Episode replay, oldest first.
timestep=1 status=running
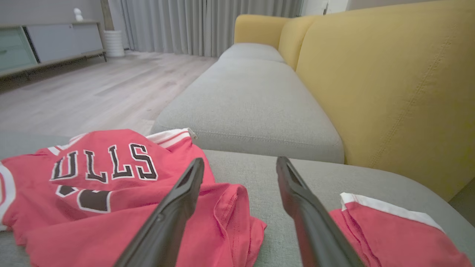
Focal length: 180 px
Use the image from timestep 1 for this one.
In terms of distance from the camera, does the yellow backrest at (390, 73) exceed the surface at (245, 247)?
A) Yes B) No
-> A
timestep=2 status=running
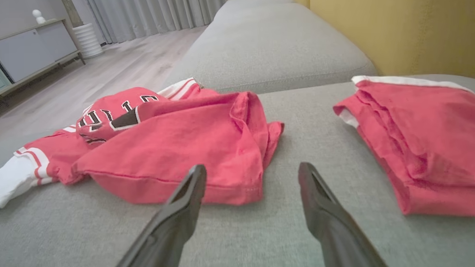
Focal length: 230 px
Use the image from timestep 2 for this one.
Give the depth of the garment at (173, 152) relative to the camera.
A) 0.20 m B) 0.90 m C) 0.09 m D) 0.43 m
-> A
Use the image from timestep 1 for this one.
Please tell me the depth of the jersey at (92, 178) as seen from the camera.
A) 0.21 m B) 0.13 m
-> A
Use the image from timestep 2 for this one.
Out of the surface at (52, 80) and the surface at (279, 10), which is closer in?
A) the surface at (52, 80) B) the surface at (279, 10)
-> B
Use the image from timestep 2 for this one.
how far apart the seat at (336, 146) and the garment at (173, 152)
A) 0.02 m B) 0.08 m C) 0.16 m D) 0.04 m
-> C
